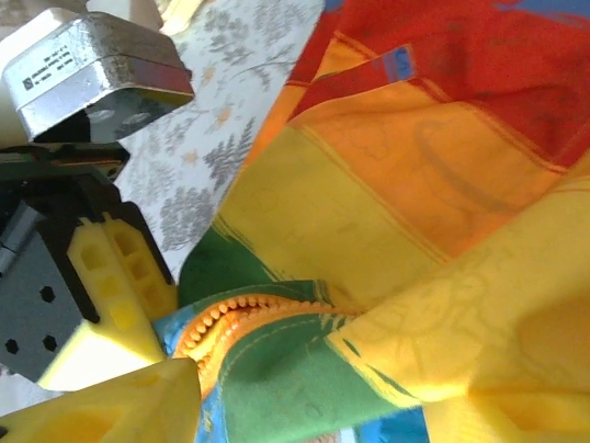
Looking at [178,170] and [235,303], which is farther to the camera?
[178,170]

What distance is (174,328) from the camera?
0.513 ft

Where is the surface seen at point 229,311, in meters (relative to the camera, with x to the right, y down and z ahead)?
(-0.022, 0.031, 0.147)

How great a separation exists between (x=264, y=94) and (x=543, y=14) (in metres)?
0.183

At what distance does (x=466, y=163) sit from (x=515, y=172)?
0.062 ft

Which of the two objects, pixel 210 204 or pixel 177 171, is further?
pixel 177 171

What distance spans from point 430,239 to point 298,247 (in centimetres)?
5.8

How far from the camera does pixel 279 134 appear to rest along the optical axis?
0.706 ft

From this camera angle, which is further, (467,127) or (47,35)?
(467,127)

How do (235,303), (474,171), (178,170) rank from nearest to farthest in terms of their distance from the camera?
(235,303) < (474,171) < (178,170)

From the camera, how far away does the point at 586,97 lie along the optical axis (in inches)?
6.16

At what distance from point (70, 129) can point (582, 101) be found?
0.181m

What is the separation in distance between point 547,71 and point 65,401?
0.630 feet

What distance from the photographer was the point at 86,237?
0.155 m

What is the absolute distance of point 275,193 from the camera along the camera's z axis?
204mm

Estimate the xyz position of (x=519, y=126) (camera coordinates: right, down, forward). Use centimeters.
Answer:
(9.0, -3.8, 16.7)

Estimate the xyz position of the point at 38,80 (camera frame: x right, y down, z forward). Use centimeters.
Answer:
(-7.2, -4.0, 12.1)

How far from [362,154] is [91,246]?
0.116 meters

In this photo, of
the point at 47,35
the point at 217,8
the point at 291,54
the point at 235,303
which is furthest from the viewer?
the point at 217,8

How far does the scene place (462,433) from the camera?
0.067 m

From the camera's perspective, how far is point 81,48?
0.117 metres

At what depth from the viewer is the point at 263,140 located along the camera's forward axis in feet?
0.883

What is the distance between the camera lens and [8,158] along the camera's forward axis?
151 millimetres
